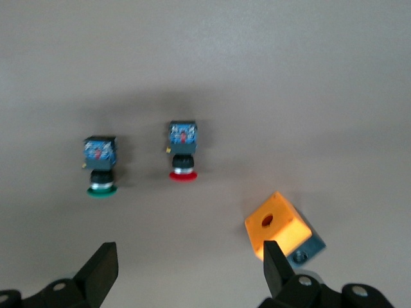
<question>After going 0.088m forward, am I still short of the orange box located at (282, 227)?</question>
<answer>yes</answer>
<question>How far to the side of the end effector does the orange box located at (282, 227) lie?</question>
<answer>right 10.7cm</answer>
